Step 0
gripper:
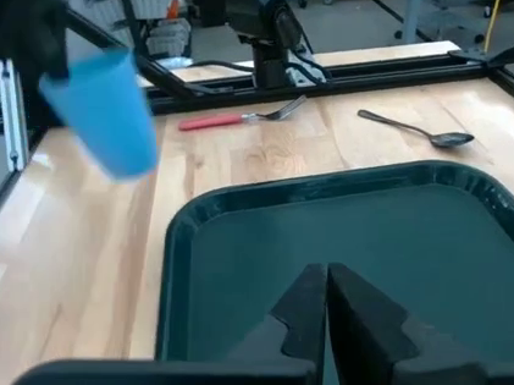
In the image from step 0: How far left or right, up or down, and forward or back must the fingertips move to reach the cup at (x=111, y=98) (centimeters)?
left: 15.5 / up: 2.8 / forward: 24.2
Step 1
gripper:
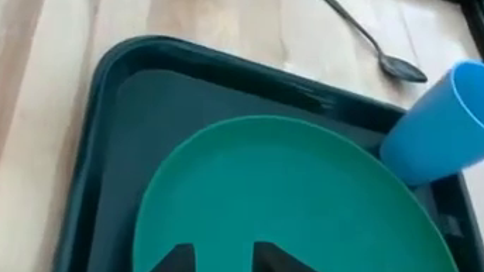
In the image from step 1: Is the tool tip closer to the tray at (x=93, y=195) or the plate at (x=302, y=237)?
tray
